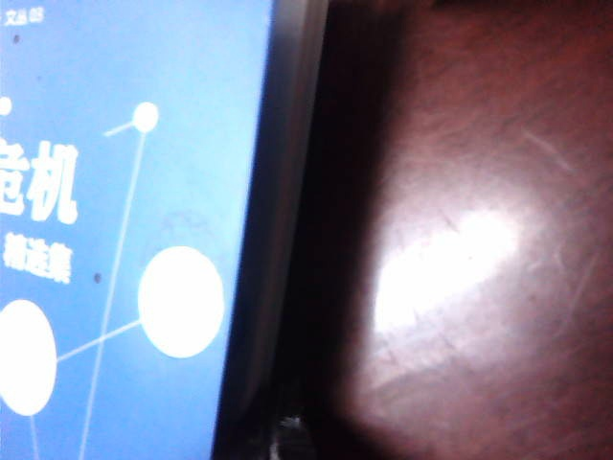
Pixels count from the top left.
sensor-to-surface at column 426, row 429 distance ... 85 mm
the surface at column 371, row 219 camera range ... 97 mm
estimated depth of the surface at column 496, row 201 ... 82 mm
point-to-point distance the surface at column 548, row 233–the surface at column 496, row 201 ... 10 mm
the surface at column 240, row 444 camera range ... 80 mm
the surface at column 97, row 376 distance from viewpoint ... 90 mm
